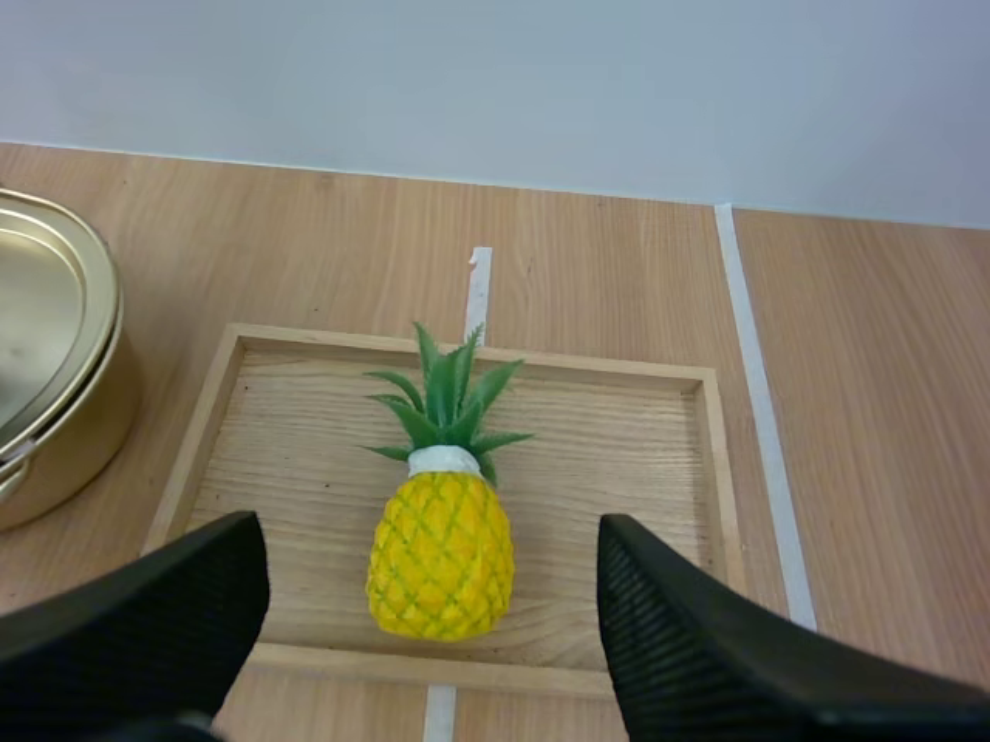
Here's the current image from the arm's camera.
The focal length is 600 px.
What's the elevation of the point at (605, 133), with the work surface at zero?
4.8cm
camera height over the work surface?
28.6cm
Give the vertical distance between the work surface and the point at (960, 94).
9.4cm
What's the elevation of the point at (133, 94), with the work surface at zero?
4.6cm
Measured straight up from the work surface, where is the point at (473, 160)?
1.9cm
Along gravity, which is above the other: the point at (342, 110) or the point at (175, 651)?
the point at (175, 651)
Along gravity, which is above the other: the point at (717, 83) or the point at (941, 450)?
the point at (717, 83)
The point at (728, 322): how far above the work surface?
0.0cm
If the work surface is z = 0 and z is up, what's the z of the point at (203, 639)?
18.3cm
